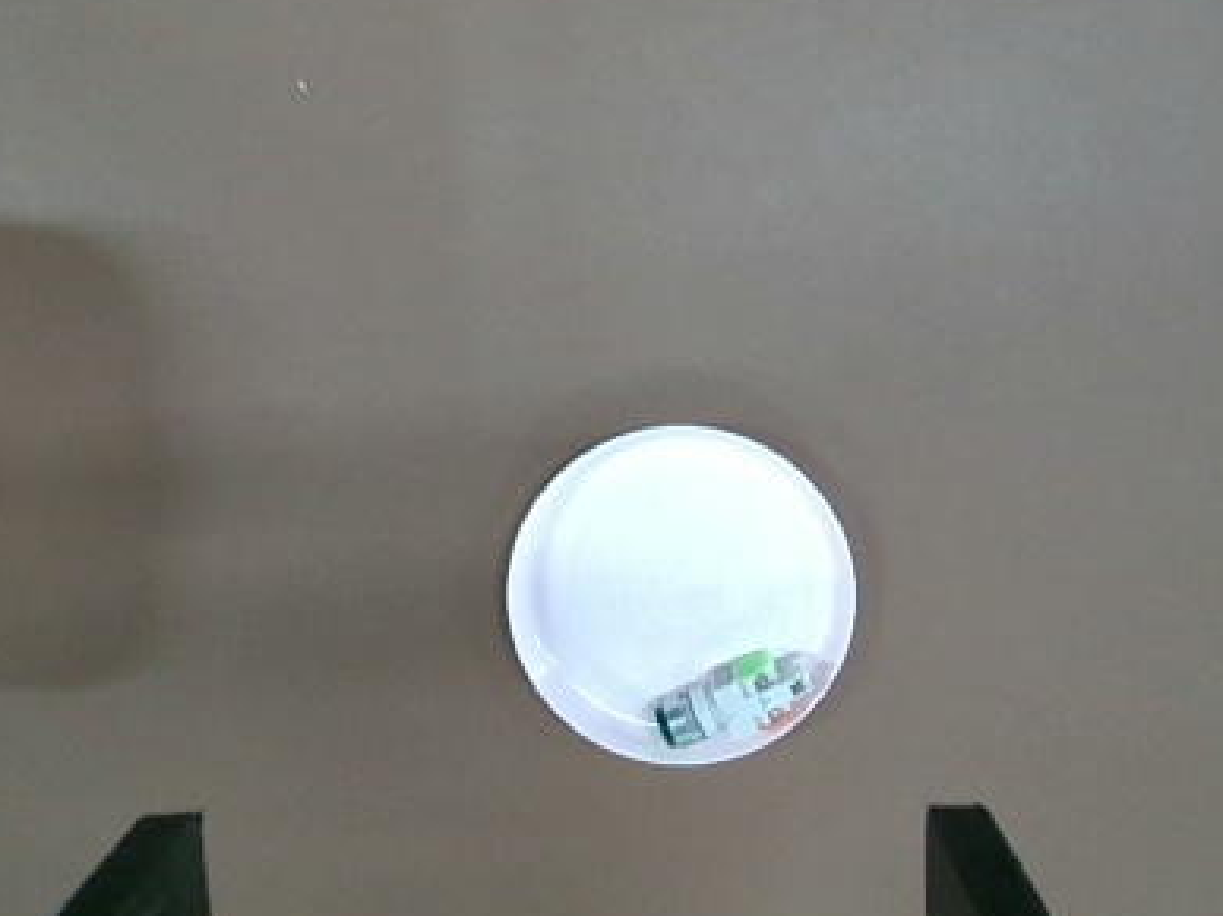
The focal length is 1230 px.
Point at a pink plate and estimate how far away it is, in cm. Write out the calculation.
Position in the image: (681, 573)
Opposite edges: (507, 596), (854, 596)
Size in pixels = 854 - 507 = 347 px
Real size: about 18.5 cm
Depth = focal length * real size / size in pixels = 1230 * 18.5 / 347 = 65.6 cm
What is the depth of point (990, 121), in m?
0.634
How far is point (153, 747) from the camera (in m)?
0.683
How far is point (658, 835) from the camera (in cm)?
67.9
